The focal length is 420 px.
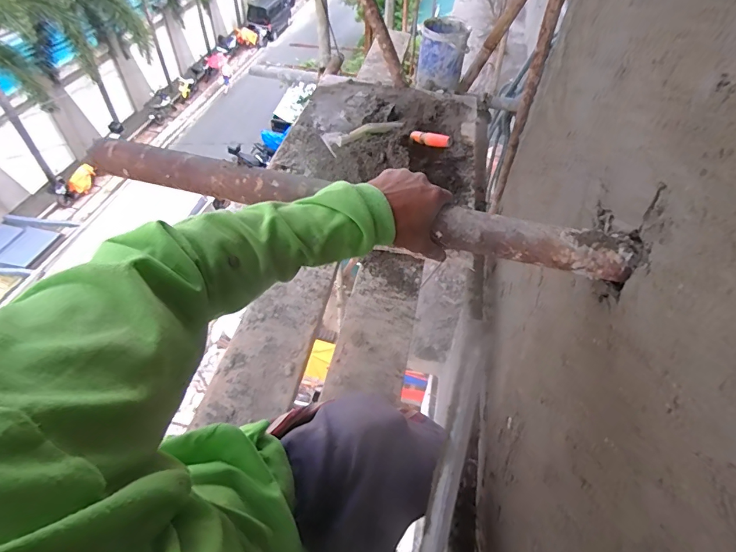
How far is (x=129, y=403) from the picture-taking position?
22.1cm

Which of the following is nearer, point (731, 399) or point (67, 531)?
point (67, 531)

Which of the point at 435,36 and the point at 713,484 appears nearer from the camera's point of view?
the point at 713,484

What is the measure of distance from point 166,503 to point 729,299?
1.192 feet

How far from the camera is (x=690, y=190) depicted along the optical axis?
0.34 metres

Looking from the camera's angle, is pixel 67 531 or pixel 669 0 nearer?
pixel 67 531

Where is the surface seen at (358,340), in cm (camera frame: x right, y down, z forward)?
(-1.9, 13.3, 86.1)

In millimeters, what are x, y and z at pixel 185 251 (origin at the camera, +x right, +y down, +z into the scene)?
(-136, -18, 318)

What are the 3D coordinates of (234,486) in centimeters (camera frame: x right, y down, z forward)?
(-13.8, 21.8, 43.6)

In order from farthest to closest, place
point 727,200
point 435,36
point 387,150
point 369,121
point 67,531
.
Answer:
point 435,36
point 369,121
point 387,150
point 727,200
point 67,531

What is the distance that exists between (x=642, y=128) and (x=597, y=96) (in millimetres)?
182

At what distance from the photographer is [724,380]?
26.7 cm

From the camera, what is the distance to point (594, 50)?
62.8 centimetres

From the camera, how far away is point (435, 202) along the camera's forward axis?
45.7cm

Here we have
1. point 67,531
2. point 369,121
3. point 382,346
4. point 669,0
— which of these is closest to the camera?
point 67,531

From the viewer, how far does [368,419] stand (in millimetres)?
600

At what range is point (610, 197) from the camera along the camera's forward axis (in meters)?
0.50

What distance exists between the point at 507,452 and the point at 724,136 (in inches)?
22.36

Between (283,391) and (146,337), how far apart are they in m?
0.54

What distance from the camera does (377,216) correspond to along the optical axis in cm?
41.5

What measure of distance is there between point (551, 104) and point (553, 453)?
0.66 m

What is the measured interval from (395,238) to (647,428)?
280 millimetres

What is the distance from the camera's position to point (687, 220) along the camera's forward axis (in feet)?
1.10
